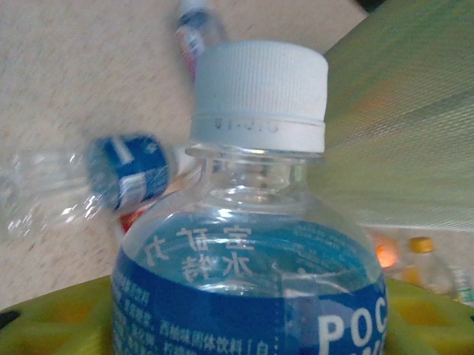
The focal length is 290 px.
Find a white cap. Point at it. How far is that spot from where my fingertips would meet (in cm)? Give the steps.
Where the fingertips would meet: at (240, 282), depth ~ 9.3 cm
White cap: at (258, 89), depth ~ 6.8 cm
Ahead = object depth - fingertip depth = 6.8 - 9.3 = -2.5 cm
Right of the fingertips ~ 0.4 cm
Down from the fingertips ~ -5.5 cm
Distance = sqrt(ahead**2 + right**2 + down**2) = sqrt((-2.5)**2 + 0.4**2 + (-5.5)**2) = 6.1 cm
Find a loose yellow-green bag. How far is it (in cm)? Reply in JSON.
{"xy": [415, 111], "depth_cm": 21.6}
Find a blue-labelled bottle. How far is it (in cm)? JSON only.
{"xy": [252, 296], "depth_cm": 5.2}
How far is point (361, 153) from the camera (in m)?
0.266
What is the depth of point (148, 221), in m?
0.072
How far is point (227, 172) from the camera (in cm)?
7.5
